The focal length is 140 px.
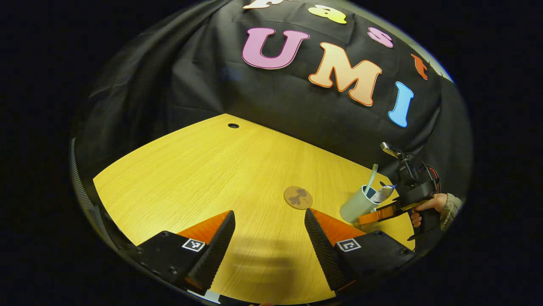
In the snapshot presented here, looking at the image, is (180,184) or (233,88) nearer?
(180,184)

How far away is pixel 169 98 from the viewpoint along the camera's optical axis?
1.741 feet

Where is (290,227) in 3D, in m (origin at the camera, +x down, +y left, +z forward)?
(0.170, -0.040, 0.252)

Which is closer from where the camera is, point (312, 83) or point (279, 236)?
point (279, 236)

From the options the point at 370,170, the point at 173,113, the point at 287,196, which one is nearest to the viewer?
the point at 287,196

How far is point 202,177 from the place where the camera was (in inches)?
11.87

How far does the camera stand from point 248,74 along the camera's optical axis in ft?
1.799

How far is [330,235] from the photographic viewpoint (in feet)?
0.292

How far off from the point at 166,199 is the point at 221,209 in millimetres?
125

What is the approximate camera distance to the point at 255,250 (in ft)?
0.620

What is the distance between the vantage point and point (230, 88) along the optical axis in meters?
0.609

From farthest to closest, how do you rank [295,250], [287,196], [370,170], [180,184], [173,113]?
[370,170], [173,113], [287,196], [180,184], [295,250]

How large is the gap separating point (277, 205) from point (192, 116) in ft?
2.257

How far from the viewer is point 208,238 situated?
0.265 feet

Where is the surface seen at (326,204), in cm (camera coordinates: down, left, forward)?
(15.1, -15.2, 33.8)

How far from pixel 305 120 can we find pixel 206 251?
0.672 m

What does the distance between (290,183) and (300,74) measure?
1.779 feet

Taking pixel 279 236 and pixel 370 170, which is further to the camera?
pixel 370 170

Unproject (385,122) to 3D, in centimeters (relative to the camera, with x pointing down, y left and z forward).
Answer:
(-21.3, -61.2, 51.7)

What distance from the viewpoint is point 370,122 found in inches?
21.57

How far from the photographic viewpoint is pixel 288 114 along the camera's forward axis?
0.640m

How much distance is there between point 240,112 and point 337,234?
0.727 meters

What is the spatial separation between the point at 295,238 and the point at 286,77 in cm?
68.0
